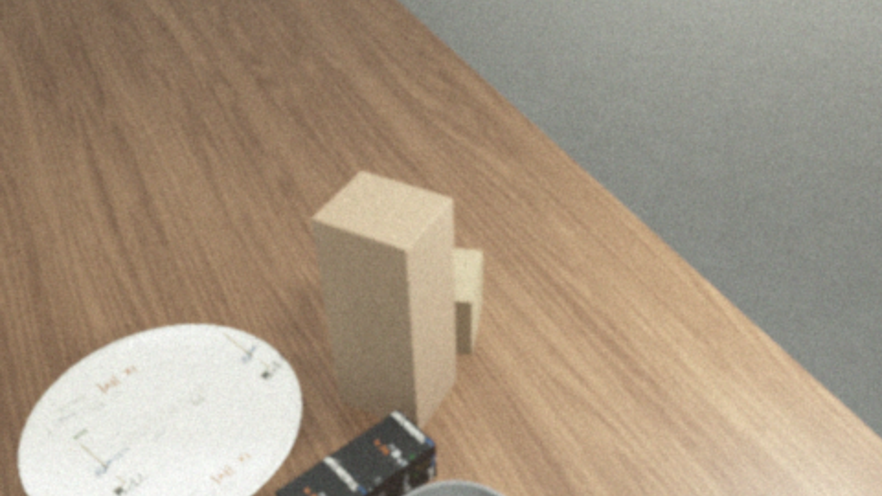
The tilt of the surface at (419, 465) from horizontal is 89 deg.
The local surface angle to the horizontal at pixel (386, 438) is 0 deg.
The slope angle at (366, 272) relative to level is 90 deg.
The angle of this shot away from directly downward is 51 deg.
